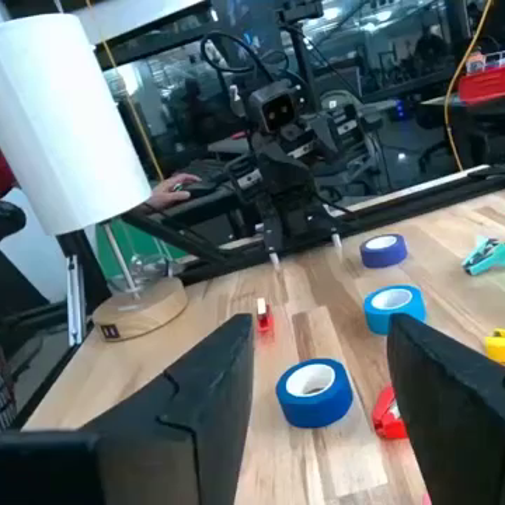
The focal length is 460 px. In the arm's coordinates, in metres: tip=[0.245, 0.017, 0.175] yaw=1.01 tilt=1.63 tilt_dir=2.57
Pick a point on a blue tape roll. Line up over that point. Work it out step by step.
Blue tape roll: at (313, 392)
Going straight down, the gripper lands: below the picture
Error right in the picture ≈ -0.040 m
Error up in the picture ≈ 0.235 m
Picture right, in the arm's axes = (cos(yaw), sin(yaw)) = (cos(1.01), sin(1.01)) = (0.532, 0.847)
Picture up, in the arm's axes = (-sin(yaw), cos(yaw)) = (-0.847, 0.532)
Move = error right × picture right + error up × picture up = -0.040 × (0.532, 0.847) + 0.235 × (-0.847, 0.532) = (-0.220, 0.091) m
Target = tip + move = (0.245, 0.017) + (-0.220, 0.091) = (0.025, 0.108) m
Length of the move = √((-0.220)² + 0.091²) = 0.238 m
Lined up before the move (within 0.02 m)? 0.238 ≥ 0.02, so no
